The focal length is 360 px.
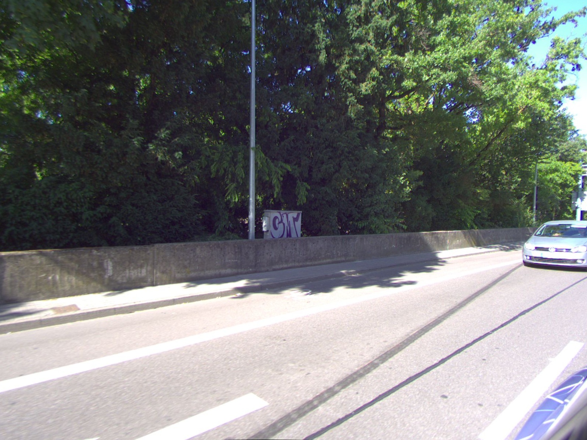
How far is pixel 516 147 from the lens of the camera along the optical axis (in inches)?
1110

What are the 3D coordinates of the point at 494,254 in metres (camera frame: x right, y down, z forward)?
(8.05, 1.34, 15.34)

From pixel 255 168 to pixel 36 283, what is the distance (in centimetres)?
584

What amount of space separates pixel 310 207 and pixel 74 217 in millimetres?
6962

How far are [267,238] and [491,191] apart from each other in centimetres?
2020

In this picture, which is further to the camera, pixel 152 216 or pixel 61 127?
pixel 152 216

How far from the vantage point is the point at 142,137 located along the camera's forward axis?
8.58m

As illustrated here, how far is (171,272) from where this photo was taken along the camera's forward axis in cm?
723

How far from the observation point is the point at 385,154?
46.1 feet

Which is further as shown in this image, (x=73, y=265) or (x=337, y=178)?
(x=337, y=178)

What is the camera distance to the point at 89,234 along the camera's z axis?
764 cm

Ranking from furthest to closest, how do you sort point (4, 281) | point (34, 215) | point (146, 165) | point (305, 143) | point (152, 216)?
point (305, 143) > point (152, 216) > point (146, 165) > point (34, 215) > point (4, 281)

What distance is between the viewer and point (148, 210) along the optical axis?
27.5 ft

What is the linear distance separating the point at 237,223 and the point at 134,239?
379 centimetres

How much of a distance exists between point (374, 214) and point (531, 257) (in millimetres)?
4832

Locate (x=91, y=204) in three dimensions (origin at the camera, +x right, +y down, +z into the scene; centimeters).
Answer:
(-445, -33, 772)

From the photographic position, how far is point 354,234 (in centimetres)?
1156

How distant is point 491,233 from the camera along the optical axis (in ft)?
65.6

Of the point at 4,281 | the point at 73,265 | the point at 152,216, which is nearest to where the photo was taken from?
the point at 4,281

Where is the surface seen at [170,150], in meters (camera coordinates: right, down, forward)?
(-2.93, -1.61, 8.49)

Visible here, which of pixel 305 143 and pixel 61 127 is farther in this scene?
pixel 305 143

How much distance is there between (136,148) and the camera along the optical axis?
7343mm

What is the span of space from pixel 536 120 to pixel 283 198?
814 inches
